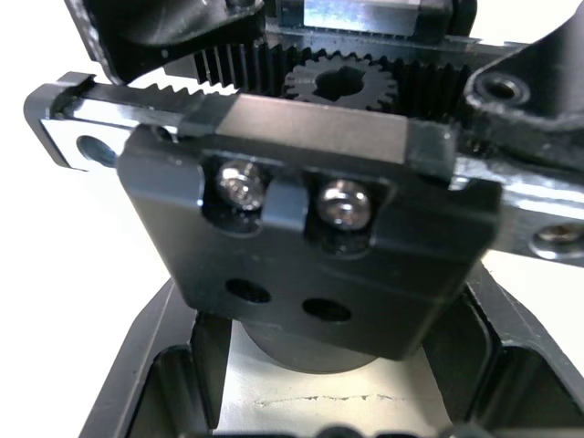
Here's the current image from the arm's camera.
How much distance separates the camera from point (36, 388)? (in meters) About 0.087m.
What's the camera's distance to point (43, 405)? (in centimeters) About 8.5cm.
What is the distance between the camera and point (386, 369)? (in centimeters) About 8.4cm.
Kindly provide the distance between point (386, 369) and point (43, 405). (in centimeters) About 8.3cm.
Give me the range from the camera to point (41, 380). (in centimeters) About 8.8cm.
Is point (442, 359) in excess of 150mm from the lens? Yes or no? No.
